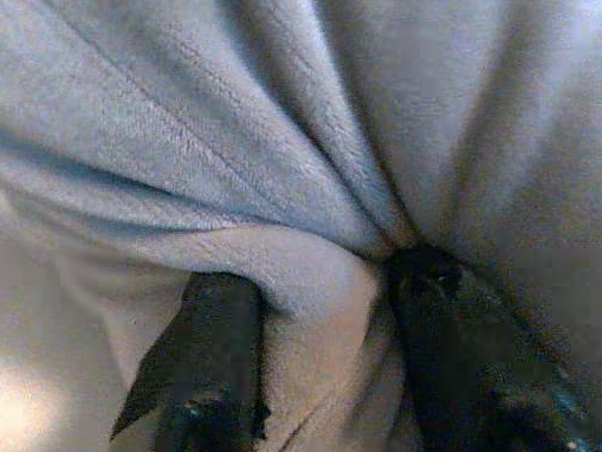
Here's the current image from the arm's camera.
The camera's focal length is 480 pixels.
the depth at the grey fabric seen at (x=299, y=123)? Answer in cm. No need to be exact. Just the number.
7
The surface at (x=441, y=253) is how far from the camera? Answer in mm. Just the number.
84
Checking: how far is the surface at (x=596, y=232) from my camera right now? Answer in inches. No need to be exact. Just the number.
3
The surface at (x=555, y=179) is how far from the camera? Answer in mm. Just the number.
68
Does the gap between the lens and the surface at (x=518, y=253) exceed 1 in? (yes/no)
yes
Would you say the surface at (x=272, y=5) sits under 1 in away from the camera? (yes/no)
no
